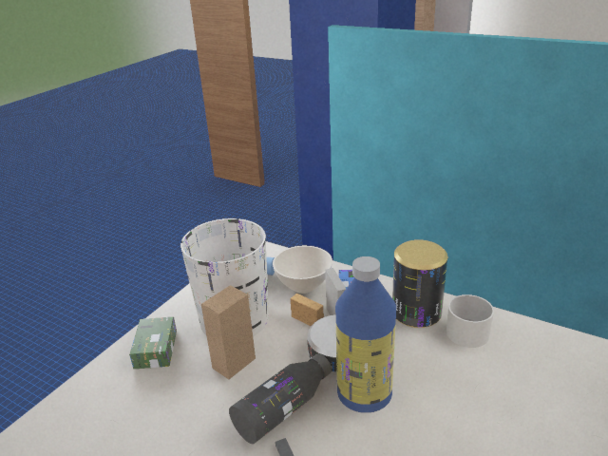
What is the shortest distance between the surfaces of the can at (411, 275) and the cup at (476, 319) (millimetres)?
13 mm
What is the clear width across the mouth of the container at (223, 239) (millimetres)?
113 mm
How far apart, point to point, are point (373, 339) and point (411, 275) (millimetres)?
169 mm
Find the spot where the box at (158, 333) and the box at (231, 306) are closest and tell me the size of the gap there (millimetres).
60 mm
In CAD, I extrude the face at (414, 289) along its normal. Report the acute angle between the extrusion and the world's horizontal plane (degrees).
0°
